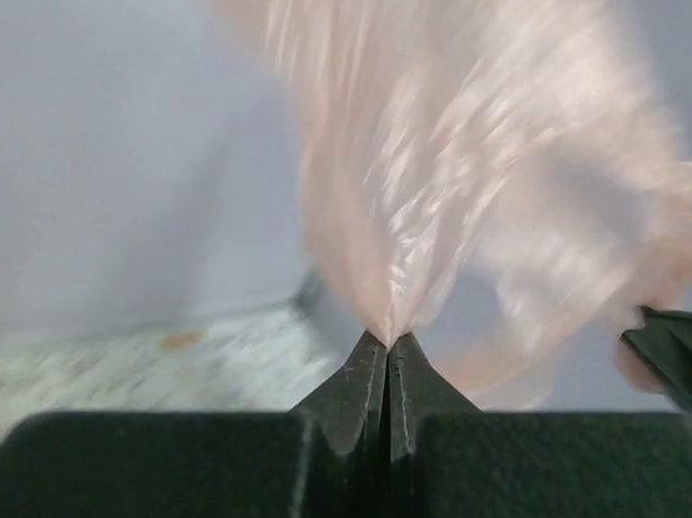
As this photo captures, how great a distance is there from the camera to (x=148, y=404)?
2.336 ft

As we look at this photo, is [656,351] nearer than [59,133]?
Yes

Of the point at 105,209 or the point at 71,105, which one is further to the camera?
the point at 105,209

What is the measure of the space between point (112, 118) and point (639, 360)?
60.9 cm

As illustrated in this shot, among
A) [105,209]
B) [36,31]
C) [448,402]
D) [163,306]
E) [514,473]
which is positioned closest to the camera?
[514,473]

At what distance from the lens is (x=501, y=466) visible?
3.1 centimetres

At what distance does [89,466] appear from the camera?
34mm

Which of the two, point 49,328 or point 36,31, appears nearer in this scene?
point 36,31

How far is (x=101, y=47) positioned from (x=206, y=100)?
0.14m

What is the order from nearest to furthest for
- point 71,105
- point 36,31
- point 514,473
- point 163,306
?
point 514,473 < point 36,31 < point 71,105 < point 163,306

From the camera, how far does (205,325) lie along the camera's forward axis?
0.87m

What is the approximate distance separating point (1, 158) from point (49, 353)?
25.6 cm

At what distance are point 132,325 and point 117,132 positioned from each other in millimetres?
293

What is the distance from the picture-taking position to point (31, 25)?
21.45 inches

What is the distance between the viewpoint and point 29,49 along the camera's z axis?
0.56 metres

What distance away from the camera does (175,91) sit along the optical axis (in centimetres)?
67.7

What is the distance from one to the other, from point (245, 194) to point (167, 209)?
12.3 cm

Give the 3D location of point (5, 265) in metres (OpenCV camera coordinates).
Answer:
(-0.409, 0.008, 0.687)

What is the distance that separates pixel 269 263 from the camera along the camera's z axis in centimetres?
99.9

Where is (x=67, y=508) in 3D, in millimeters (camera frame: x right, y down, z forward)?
(-16, 14, 32)

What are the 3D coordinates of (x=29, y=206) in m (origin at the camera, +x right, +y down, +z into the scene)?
(-0.364, -0.061, 0.656)

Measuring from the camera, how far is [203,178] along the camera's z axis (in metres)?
0.79

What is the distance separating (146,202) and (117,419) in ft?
2.52
